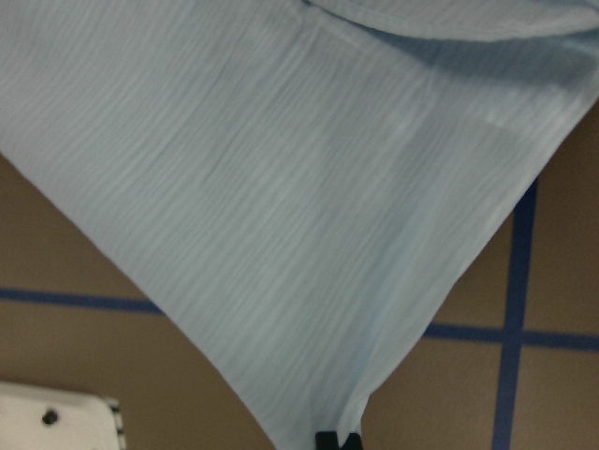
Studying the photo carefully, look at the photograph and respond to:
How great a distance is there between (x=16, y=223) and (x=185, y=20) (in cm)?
18.2

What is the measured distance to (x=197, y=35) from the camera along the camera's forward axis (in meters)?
0.237

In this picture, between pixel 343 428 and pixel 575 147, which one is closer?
pixel 343 428

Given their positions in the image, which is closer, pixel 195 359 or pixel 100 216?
pixel 100 216

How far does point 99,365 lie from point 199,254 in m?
0.131

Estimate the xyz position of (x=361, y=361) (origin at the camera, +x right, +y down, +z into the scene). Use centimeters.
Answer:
(2.9, 6.6, 20.9)

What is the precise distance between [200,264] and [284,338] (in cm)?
6.4

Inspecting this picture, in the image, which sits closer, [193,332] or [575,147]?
[575,147]

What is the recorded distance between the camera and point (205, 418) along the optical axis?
0.297 meters

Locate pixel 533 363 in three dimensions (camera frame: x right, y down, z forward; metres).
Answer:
(0.128, 0.076, 0.237)

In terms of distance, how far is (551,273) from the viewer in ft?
0.735

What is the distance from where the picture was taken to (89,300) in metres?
0.296

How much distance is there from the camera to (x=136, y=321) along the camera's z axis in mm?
291

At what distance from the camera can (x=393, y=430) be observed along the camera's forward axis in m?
0.267

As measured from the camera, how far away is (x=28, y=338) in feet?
1.034

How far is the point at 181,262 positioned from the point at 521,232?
0.187 metres

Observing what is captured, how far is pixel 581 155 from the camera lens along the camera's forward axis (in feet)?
0.683

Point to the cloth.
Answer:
(280, 187)
